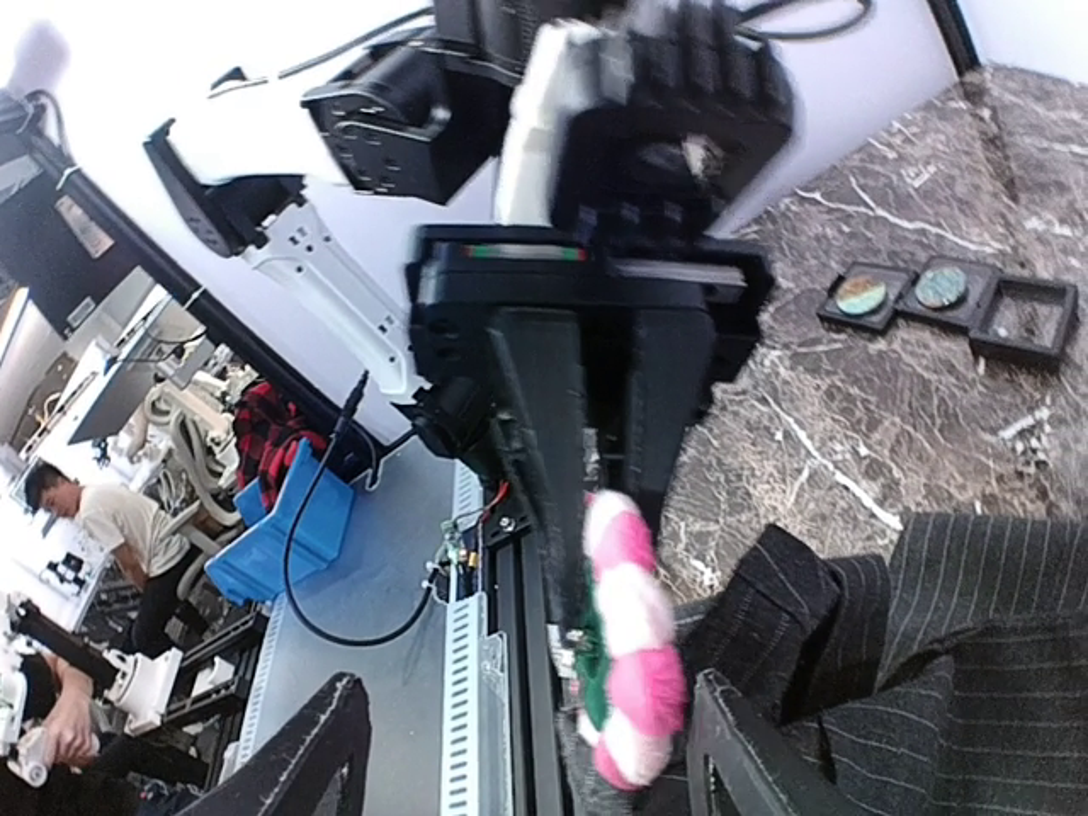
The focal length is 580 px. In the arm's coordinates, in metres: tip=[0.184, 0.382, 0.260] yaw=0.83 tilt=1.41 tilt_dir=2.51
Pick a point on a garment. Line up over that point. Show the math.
Garment: at (923, 679)
Going straight down, the gripper lands at: (595, 739)
Gap right in the image: about 0.072 m
Gap up in the image: about 0.029 m
Image right, in the arm's axes = (cos(yaw), sin(yaw)) = (cos(0.83), sin(0.83)) = (0.675, 0.738)
Image up, in the arm's axes = (-sin(yaw), cos(yaw)) = (-0.738, 0.675)
Move = gap right * image right + gap up * image up = 0.072 * (0.675, 0.738) + 0.029 * (-0.738, 0.675) = (0.027, 0.073) m
Target = tip + move = (0.184, 0.382) + (0.027, 0.073) = (0.211, 0.455) m
Distance to move = sqrt(0.027^2 + 0.073^2) = 0.078 m
Lined up before the move (within 0.02 m)? 0.078 >= 0.02, so no
